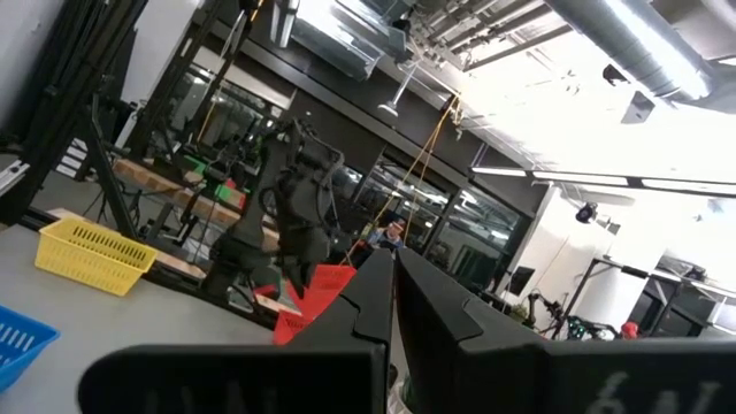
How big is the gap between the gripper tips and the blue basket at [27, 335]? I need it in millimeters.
420 mm away.
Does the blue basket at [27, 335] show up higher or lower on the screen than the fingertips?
In the camera image, the blue basket at [27, 335] appears lower than the fingertips.
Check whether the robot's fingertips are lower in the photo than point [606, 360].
No.
